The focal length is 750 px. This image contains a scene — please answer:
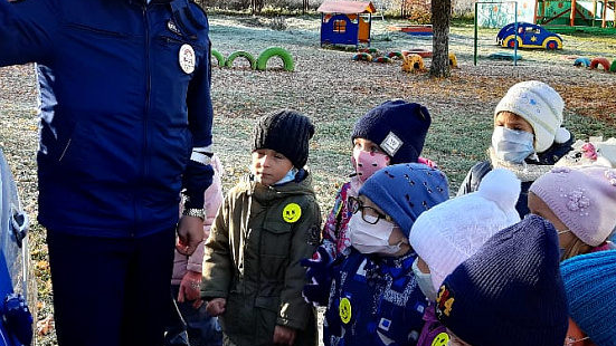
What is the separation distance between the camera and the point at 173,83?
102 inches

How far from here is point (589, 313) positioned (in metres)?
2.22

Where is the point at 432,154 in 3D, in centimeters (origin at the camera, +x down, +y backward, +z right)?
(-22, -895, 145)

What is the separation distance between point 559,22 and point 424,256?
32307 millimetres

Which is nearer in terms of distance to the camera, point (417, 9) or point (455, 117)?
point (455, 117)

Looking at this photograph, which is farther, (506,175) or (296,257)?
(296,257)

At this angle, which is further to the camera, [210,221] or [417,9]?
[417,9]

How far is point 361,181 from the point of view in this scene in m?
3.44

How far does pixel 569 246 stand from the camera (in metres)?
2.70

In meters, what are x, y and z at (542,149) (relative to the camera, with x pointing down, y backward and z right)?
(-0.13, -3.91, 1.19)

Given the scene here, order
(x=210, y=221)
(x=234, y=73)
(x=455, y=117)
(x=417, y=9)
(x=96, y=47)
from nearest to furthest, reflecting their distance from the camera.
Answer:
(x=96, y=47), (x=210, y=221), (x=455, y=117), (x=234, y=73), (x=417, y=9)

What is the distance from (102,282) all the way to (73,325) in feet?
0.60

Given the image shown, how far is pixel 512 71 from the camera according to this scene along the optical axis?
18935 millimetres

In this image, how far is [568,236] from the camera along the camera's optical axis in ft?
8.82

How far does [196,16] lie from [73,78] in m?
0.60

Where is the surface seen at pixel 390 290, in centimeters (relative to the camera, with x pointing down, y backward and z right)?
(39, -254, 27)

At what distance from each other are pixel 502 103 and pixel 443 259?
1760 millimetres

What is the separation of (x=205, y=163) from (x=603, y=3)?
32760 mm

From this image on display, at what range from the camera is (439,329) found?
2.39m

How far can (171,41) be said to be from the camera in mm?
2611

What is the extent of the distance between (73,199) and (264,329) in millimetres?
979

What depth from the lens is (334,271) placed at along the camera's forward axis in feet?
9.08

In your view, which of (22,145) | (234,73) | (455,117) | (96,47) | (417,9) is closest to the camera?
(96,47)
